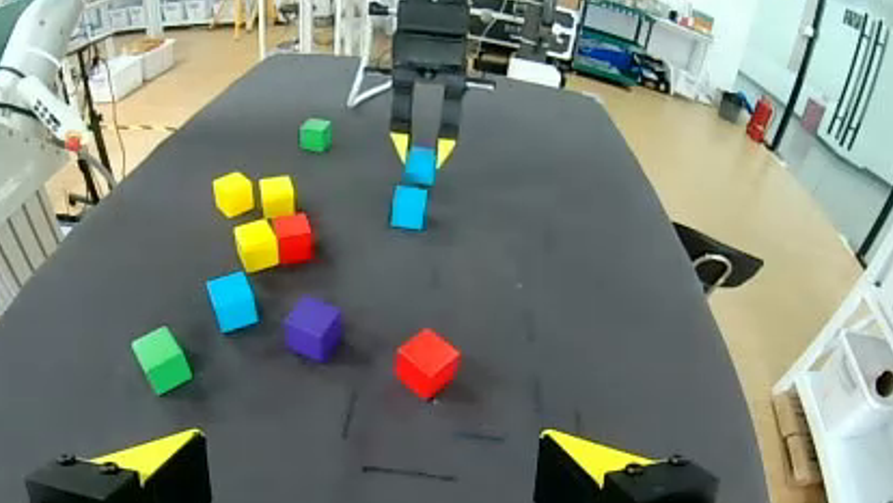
1. Which way, leftward or rightward in the camera's view, must the purple cube seen at [316, 324] be slid to knock into the green cube seen at [156, 348]? Answer in JSON.
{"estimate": "leftward"}
2. When the wrist drifts left in the image from above the red cube seen at [426, 363], is it going away from or toward the green cube seen at [156, 348]? Answer in JSON.
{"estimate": "toward"}
3. From the camera's view, which side of the blue cube seen at [234, 298] faces away from the red cube seen at [426, 363], right or left, so a sideways reach there won't hit the red cube seen at [426, 363]? Answer in JSON.
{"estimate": "left"}
4. If you covered the half of the photo that doesn't show the blue cube seen at [234, 298], which half would stay visible, right or left? Answer in JSON.
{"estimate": "left"}
